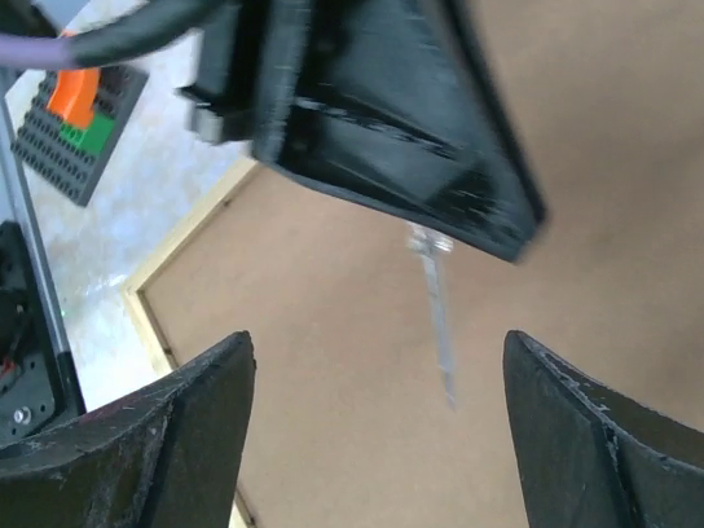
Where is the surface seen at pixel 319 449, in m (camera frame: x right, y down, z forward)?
(-0.020, 0.113, 0.342)

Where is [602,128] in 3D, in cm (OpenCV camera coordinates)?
(13.3, -7.2, 28.8)

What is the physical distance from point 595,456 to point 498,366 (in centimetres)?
21.9

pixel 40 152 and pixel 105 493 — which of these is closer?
pixel 105 493

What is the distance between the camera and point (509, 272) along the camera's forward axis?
30.0 centimetres

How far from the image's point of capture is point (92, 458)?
7.1cm

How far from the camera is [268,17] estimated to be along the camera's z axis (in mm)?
148

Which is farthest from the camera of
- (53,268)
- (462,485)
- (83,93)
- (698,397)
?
(53,268)

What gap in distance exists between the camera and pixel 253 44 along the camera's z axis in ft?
0.505

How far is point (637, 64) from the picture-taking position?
0.933ft

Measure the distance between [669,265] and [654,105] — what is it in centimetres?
8.4

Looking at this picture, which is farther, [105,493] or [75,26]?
[75,26]

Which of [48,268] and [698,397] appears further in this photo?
[48,268]

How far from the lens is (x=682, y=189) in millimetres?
263

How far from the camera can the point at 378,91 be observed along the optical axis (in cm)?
15.7

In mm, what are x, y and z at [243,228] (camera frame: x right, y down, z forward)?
(-75, -25, 402)

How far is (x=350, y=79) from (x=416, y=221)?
4.5 cm

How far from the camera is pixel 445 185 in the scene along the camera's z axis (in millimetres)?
161

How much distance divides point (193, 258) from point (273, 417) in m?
0.136

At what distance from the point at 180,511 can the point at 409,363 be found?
0.234 meters

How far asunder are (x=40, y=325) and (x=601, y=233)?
457 mm

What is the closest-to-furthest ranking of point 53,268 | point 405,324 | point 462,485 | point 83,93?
point 462,485 → point 405,324 → point 83,93 → point 53,268

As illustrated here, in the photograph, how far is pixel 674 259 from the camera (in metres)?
0.260
